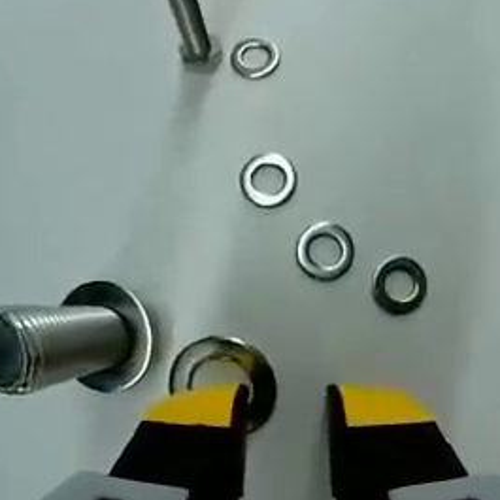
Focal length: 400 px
1. From this vantage point, how far off is the washer @ (323, 272) (inches)? Roughly is fine. Leave out the unit.
5
